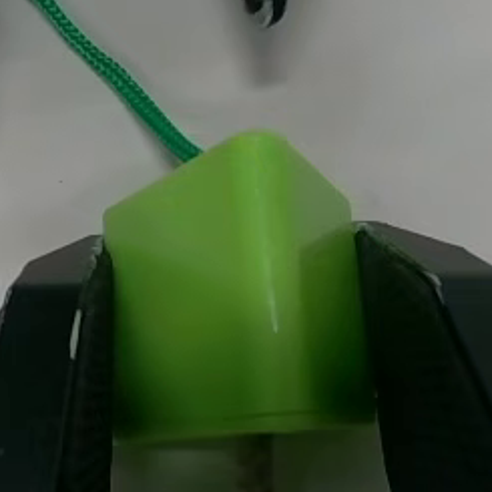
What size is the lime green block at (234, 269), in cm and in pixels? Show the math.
Physical span ≈ 3.0 cm
Edge pixels: (226, 140), (246, 433)
Span in the image = √((246 − 226)² + (433 − 140)²) = 294 px
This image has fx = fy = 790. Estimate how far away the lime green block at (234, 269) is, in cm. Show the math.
Depth = focal length × physical span / span in the image = 790 × 3.0 / 294 = 8.1 cm
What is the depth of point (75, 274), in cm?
8.3
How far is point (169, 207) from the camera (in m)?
0.089
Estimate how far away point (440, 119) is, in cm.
11.2
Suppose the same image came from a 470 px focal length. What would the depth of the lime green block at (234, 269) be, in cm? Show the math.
Depth = focal length × physical span / span in the image = 470 × 3.0 / 294 = 4.8 cm
